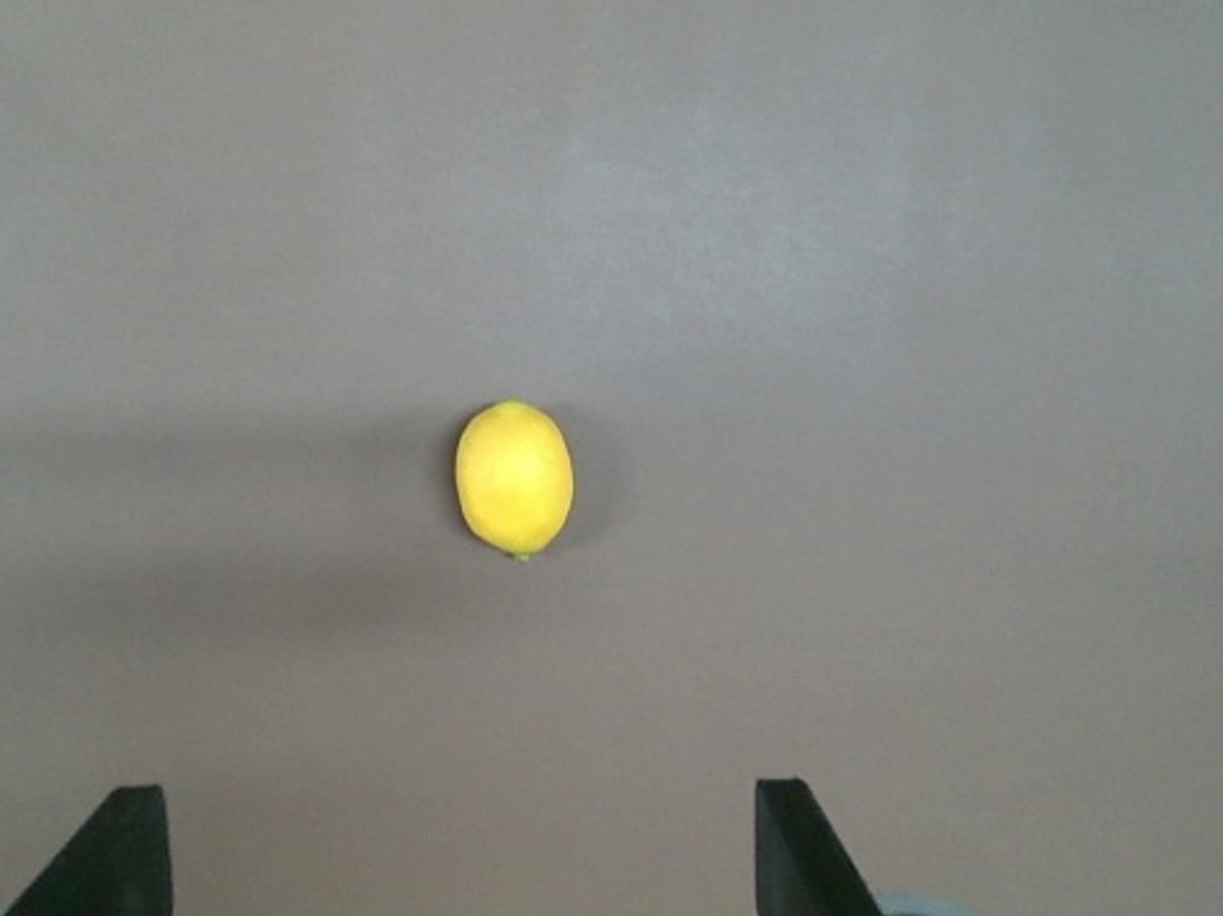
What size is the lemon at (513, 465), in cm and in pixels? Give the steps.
Real size: about 8.2 cm
Opposite edges: (513, 401), (513, 556)
Apparent size = 556 - 401 = 155 px
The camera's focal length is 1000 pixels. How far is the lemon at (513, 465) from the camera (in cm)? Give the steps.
Distance = focal length * real size / apparent size = 1000 * 8.2 / 155 = 52.9 cm
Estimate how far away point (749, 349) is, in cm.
58.4
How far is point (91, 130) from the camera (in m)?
0.566
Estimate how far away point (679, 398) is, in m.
0.588
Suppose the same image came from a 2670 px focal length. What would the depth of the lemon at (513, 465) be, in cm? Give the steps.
Distance = focal length * real size / apparent size = 2670 * 8.2 / 155 = 141.3 cm
